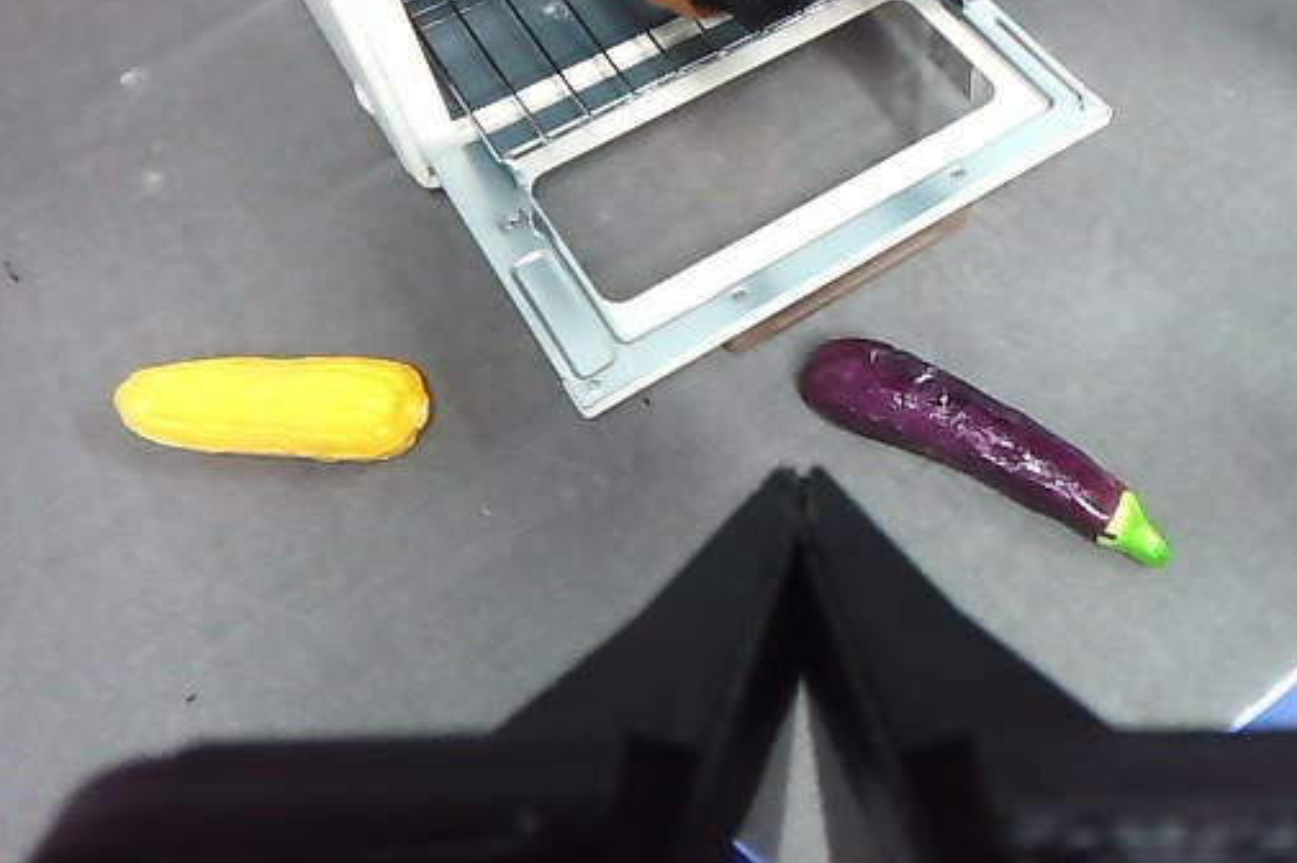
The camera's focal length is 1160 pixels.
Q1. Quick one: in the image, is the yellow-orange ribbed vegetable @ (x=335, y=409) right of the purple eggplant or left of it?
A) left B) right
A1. A

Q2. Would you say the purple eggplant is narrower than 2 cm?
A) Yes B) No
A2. B

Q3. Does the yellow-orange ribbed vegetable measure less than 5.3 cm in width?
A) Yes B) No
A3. A

